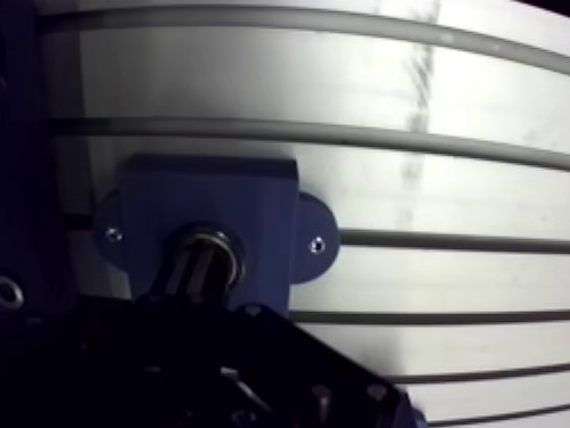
Is it pixel (139, 22) or pixel (343, 277) that's farther from the camera? Answer in a sentence. Between pixel (139, 22) and pixel (343, 277), the object deeper in the scene is pixel (343, 277).
Tell me the distance from the viewpoint to pixel (429, 222). Round it. Answer in a sentence. Pixel (429, 222) has a depth from the camera of 0.21 metres.
How much distance separates the camera from pixel (178, 41)? Round it. Answer in a sentence. Along the camera's viewing axis, pixel (178, 41) is 0.17 metres out.
How far apart are pixel (429, 222) and pixel (137, 161) in real space, point to point? Round it. Answer in a sentence. The distance from pixel (429, 222) to pixel (137, 161) is 0.14 metres.
Depth estimate for pixel (209, 77), please. Round it. Answer in a sentence. Looking through the camera, pixel (209, 77) is about 0.18 metres away.
What distance is pixel (137, 161) from the camera at? Round it. Answer in a sentence. From where the picture was taken, pixel (137, 161) is about 0.18 metres away.
